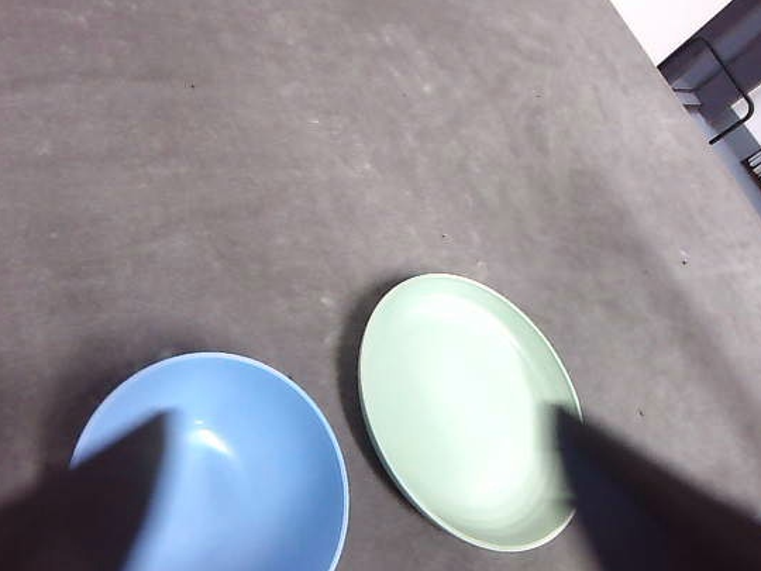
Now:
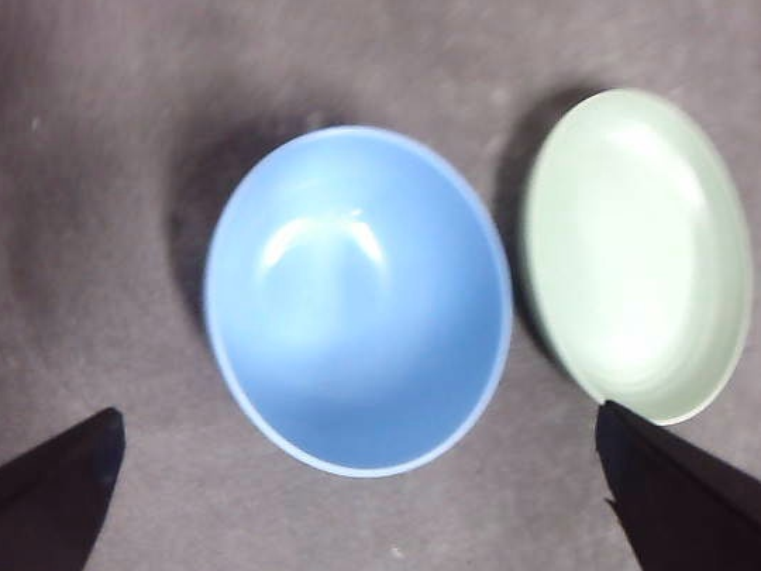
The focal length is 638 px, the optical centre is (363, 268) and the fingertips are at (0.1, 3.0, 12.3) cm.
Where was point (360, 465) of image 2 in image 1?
out of view
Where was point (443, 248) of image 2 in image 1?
[286, 436]
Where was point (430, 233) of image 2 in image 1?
[272, 426]
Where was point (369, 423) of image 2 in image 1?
out of view
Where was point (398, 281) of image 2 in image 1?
[249, 477]
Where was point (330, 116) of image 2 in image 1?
[179, 348]
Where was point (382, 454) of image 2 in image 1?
out of view
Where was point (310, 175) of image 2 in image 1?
[158, 401]
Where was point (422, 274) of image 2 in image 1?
[272, 464]
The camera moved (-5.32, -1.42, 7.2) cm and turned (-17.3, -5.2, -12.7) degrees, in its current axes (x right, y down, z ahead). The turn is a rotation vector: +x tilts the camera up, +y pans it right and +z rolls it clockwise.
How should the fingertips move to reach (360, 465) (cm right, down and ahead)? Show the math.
Match in image 1: out of view, so can't triangulate
Depth ≈ 24.3 cm
Right of the camera = (x − centre x) × depth / focal length = (360 − 363) × 24.3 / 638 = -0.1 cm
Down from the camera = (y − centre y) × depth / focal length = (465 − 268) × 24.3 / 638 = 7.5 cm
From the fingertips = (right, down, depth) − fingertips = (-0.1, 7.5, 24.3) − (0.1, 3.0, 12.3) = (-0.2, 4.5, 12.0) cm
Is that point where the fingertips would close? no
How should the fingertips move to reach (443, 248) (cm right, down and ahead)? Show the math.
Match in image 1: (286, 436)
Lens distortion: small
With the camera's turn undone = (286, 436) rotated by (17.3, 5.2, 12.7) degrees = (333, 227)
Shift in x = 333 − 443 = -110 px
Pixels from centre = 333 − 363 = -30 px
Depth = (focal length × move right − pixels from centre × move ahead) / shift = (638 × (-5.32) − (-30) × 7.2) / (-110) = (-3394.16 − (-216)) / (-110) = -3178.16 / (-110) = 28.9 cm
Right of the camera = (x − centre x) × depth / focal length = (443 − 363) × 28.9 / 638 = 3.6 cm
Down from the camera = (y − centre y) × depth / focal length = (248 − 268) × 28.9 / 638 = -0.9 cm
From the fingertips = (right, down, depth) − fingertips = (3.6, -0.9, 28.9) − (0.1, 3.0, 12.3) = (3.5, -3.9, 16.6) cm
Is that point where the fingertips would close? no
